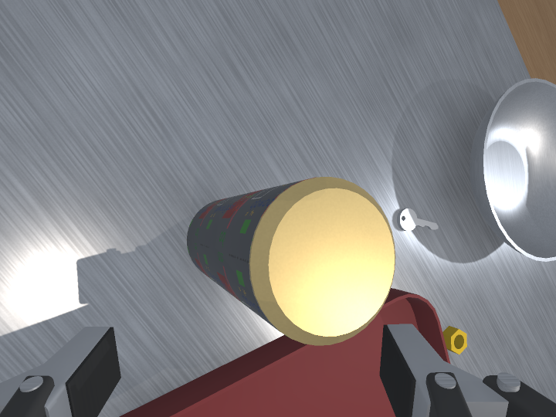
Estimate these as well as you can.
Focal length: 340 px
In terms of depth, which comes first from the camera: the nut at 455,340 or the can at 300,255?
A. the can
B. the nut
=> A
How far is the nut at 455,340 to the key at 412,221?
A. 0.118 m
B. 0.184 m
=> A
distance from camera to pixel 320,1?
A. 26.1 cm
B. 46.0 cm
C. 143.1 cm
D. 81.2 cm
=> A
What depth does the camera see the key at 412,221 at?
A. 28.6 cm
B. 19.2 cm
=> A
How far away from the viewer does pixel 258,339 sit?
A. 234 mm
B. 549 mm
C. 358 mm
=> A
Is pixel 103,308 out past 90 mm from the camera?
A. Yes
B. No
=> A
